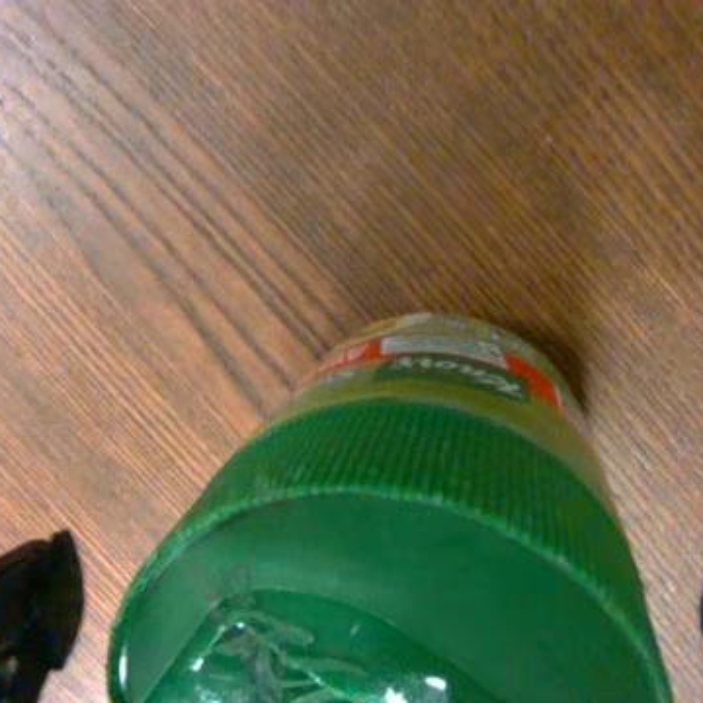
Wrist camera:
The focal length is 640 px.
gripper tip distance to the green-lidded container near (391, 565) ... 2.9 cm
